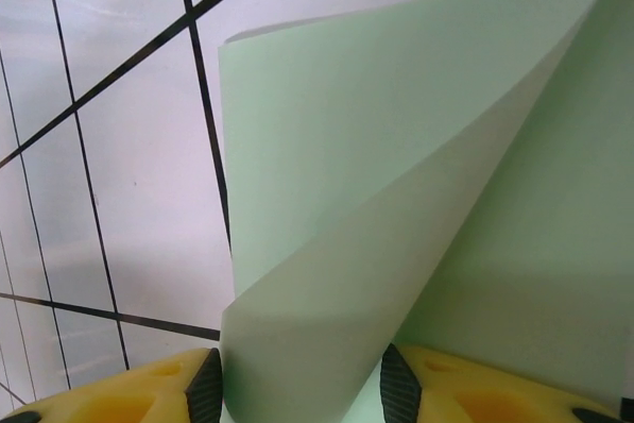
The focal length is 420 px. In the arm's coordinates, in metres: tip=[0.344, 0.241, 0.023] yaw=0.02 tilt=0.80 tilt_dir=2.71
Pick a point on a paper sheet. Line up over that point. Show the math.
Paper sheet: at (371, 122)
Spot straight below the gripper: (303, 367)
Offset right in the image ~ 0.008 m
Offset up in the image ~ 0.053 m
Image right, in the arm's axes = (cos(yaw), sin(yaw)) = (cos(0.02), sin(0.02)) = (1.000, 0.020)
Image up, in the arm's axes = (-sin(yaw), cos(yaw)) = (-0.020, 1.000)
Move = offset right * image right + offset up * image up = 0.008 * (1.000, 0.020) + 0.053 * (-0.020, 1.000) = (0.007, 0.053) m
Target = tip + move = (0.344, 0.241) + (0.007, 0.053) = (0.351, 0.294) m
Length of the move = sqrt(0.007**2 + 0.053**2) = 0.053 m
Lined up before the move (within 0.02 m)? 0.053 >= 0.02, so no
